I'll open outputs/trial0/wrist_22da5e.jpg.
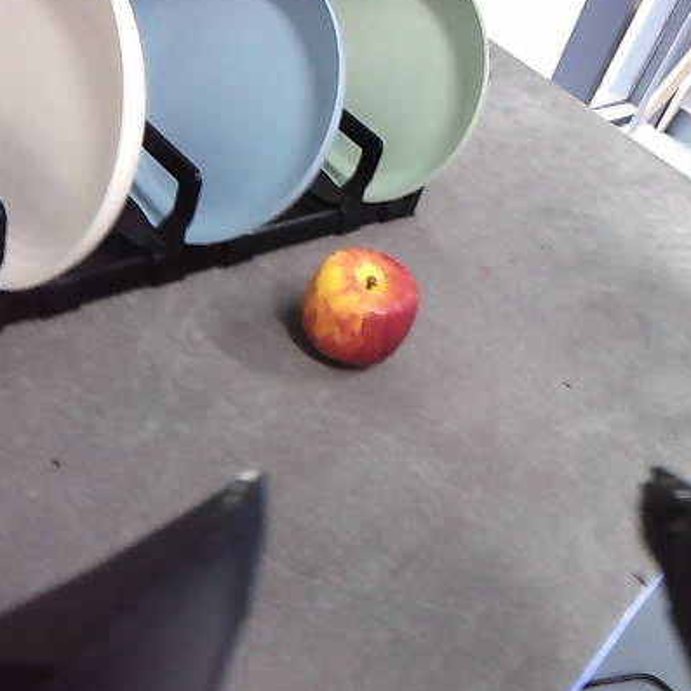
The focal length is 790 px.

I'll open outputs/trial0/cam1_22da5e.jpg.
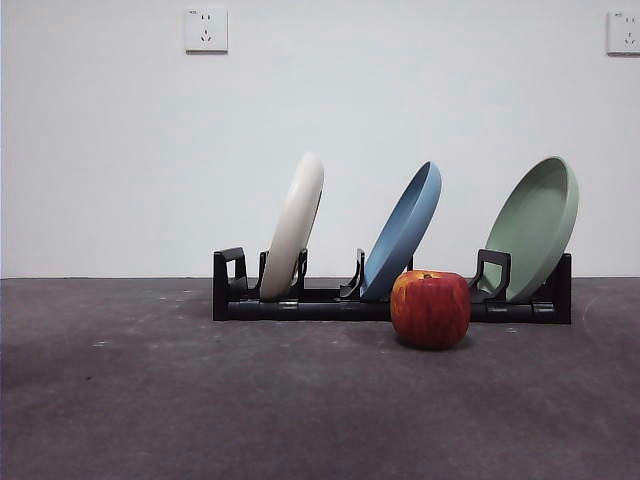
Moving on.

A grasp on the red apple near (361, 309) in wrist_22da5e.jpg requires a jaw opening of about 6.9 centimetres.
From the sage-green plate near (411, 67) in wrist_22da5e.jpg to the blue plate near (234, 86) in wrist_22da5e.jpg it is 16.2 centimetres.
